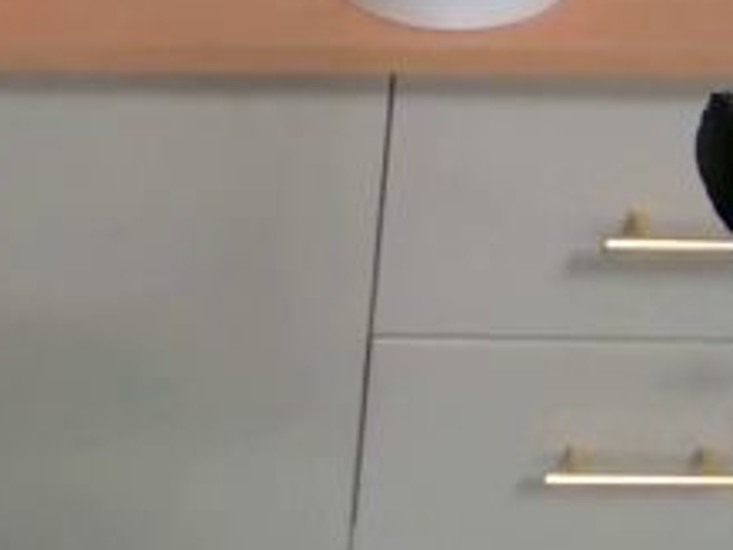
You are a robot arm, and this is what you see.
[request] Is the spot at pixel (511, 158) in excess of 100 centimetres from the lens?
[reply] Nope
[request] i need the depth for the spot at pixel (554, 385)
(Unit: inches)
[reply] 28.6 inches
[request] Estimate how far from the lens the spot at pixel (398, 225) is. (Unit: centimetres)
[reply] 62.0 centimetres
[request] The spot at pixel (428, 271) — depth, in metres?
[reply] 0.648 metres
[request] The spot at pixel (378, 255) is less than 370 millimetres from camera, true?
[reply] Nope
